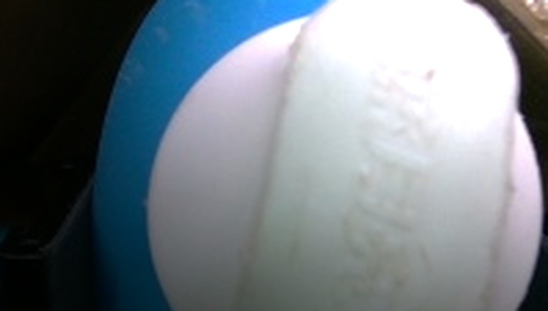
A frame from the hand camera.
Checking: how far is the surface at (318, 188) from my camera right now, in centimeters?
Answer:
Somewhere near 6.1 cm.
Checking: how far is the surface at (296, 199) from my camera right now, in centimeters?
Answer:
Roughly 6.1 cm from the viewpoint.
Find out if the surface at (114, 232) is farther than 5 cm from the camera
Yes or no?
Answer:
yes
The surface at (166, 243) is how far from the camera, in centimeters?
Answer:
I'd say 6.6 cm.
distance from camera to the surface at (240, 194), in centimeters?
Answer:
I'd estimate 6.3 cm.
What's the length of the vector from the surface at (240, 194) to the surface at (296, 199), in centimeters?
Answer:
Looks like 0.6 cm.
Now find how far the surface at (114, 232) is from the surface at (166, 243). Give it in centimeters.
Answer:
About 1.9 cm.
